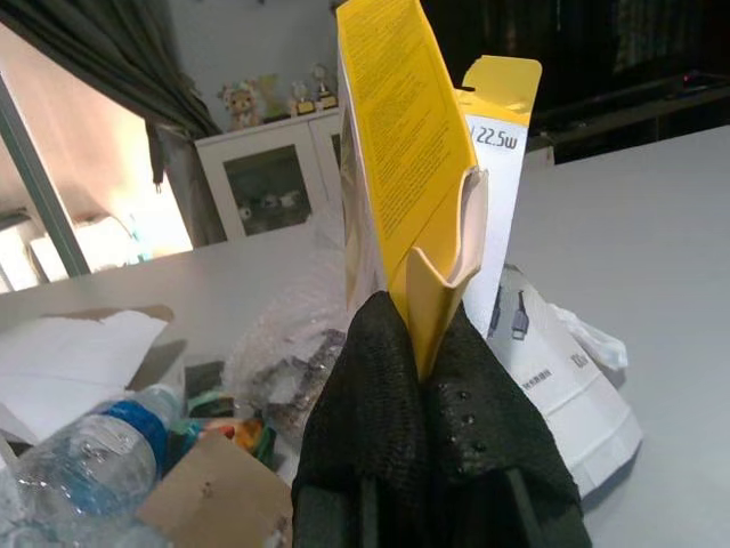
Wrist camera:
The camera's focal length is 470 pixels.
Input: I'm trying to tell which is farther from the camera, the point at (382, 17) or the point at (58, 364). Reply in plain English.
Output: Of the point at (382, 17) and the point at (58, 364), the more distant from the viewpoint is the point at (58, 364).
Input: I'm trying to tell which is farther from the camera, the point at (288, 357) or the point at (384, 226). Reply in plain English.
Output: Of the point at (288, 357) and the point at (384, 226), the more distant from the viewpoint is the point at (288, 357).
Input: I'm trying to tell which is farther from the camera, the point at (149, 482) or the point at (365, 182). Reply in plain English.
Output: Of the point at (149, 482) and the point at (365, 182), the more distant from the viewpoint is the point at (149, 482).
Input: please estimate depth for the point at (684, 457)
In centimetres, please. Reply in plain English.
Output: The point at (684, 457) lies at roughly 20.8 cm from the camera.
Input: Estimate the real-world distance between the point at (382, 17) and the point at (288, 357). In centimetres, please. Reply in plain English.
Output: Measured in 3D, the distance from the point at (382, 17) to the point at (288, 357) is 19.2 cm.
